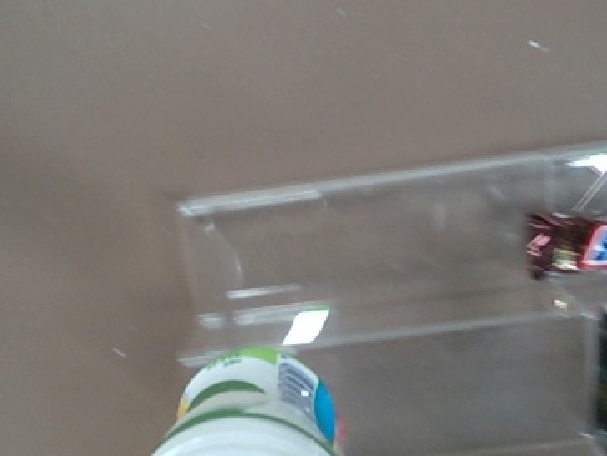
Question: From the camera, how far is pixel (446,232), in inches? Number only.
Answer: 17.1

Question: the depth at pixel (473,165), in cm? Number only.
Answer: 42.7

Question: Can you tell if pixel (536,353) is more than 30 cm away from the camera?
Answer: yes

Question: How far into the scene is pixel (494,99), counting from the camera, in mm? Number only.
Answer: 421

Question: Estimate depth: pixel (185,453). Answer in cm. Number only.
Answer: 13.0

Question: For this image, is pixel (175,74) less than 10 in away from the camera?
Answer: no

